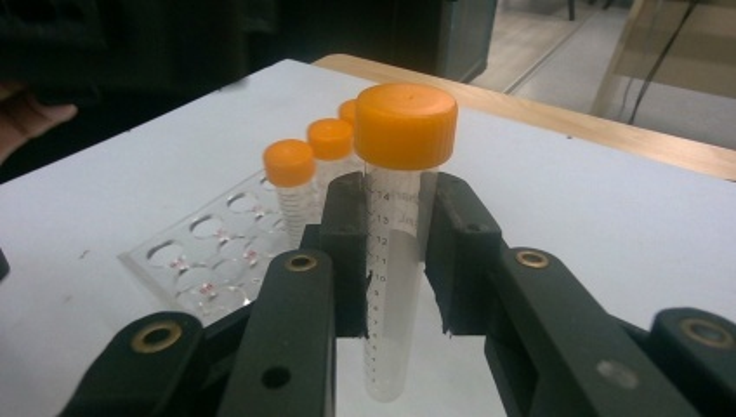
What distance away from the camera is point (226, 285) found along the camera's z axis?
0.173 m

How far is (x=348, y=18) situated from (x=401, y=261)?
56.57 inches

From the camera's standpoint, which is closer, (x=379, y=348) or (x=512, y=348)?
(x=512, y=348)

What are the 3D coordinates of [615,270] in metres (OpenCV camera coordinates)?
(0.169, 0.042, 0.256)

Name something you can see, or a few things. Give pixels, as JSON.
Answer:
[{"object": "clear rack", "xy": [203, 252]}]

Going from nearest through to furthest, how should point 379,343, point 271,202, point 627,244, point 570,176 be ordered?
1. point 379,343
2. point 271,202
3. point 627,244
4. point 570,176

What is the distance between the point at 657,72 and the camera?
1210mm

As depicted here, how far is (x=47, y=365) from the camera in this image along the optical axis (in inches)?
8.45

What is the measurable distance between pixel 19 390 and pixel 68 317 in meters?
0.045

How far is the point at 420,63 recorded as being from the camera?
148.4 centimetres

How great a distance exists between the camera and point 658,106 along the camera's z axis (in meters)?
1.848

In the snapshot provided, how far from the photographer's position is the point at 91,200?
1.061ft

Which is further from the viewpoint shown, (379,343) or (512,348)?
(379,343)

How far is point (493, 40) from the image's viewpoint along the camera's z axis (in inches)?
103.56

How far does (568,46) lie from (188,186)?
9.446 feet

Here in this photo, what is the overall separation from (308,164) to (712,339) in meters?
0.130

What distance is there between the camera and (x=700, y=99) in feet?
6.208

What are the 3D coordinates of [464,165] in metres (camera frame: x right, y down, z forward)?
(0.090, -0.039, 0.350)
